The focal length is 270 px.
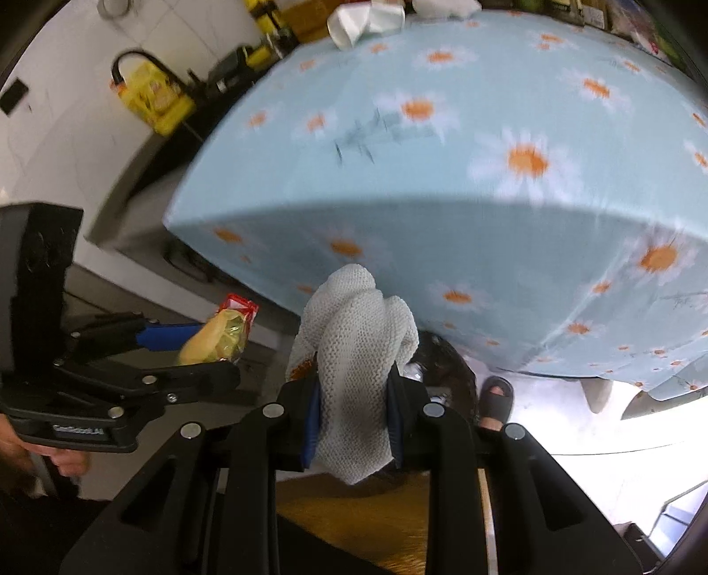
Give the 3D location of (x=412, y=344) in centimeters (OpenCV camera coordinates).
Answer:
(3.0, 2.5, 13.0)

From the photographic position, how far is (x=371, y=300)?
0.123 meters

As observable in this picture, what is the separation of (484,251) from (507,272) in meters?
0.028

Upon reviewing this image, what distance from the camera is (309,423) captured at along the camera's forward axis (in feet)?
0.257

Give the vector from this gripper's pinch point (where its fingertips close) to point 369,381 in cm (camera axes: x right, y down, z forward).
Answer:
(0.6, -0.2, -2.6)

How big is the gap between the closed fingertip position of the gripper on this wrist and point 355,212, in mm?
79

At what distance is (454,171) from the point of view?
0.108m

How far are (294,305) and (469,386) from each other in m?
0.288

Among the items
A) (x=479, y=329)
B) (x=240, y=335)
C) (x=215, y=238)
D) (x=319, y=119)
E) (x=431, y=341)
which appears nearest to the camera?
(x=240, y=335)

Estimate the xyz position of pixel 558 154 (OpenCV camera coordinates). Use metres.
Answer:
(0.099, -0.067, 0.089)

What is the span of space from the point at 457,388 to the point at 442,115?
0.403m

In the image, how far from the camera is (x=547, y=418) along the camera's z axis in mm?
614

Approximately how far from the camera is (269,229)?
180 millimetres

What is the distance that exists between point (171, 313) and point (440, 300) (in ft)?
2.555

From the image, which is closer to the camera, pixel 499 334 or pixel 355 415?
pixel 355 415

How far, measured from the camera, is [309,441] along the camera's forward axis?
2.86 inches

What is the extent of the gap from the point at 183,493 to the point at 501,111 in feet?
0.683

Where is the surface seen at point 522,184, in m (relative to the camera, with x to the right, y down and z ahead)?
(0.073, -0.046, 0.092)

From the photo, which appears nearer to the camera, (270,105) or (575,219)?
(575,219)

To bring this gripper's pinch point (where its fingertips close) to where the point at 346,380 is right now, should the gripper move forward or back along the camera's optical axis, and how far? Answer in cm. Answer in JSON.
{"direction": "back", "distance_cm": 2.4}

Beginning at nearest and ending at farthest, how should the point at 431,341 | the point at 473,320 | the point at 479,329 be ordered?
the point at 473,320, the point at 479,329, the point at 431,341

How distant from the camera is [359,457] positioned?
0.102 m

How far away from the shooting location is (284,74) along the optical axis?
0.274 metres

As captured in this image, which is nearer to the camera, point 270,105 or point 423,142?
point 423,142

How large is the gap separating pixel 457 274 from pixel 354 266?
74 millimetres

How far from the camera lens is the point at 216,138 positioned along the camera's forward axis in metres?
0.256

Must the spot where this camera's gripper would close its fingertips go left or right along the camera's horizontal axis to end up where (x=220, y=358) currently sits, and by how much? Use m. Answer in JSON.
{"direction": "left", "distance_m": 0.075}
